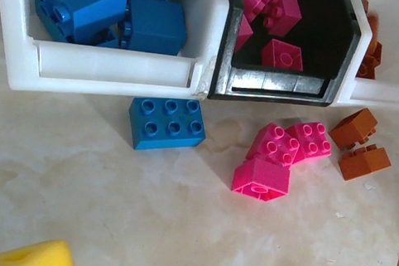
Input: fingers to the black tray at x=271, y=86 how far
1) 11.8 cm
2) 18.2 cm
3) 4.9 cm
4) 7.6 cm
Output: 2) 18.2 cm
